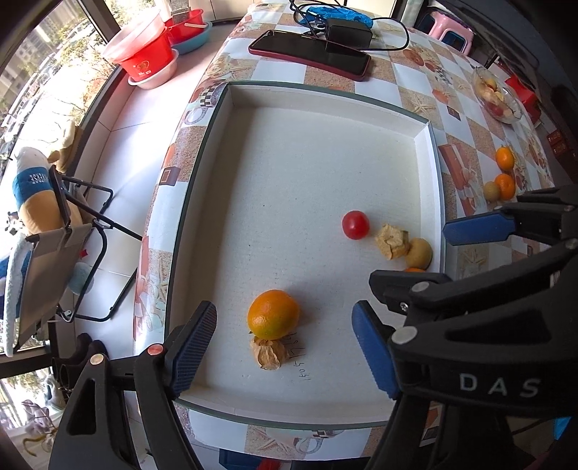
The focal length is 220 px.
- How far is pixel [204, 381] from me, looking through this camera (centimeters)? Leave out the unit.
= 16.3
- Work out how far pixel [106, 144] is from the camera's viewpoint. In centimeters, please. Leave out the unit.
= 83.5
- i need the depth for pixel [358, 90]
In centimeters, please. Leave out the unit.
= 21.0
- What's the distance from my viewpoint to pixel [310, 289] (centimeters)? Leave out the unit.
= 17.4
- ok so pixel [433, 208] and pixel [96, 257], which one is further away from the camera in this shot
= pixel [96, 257]
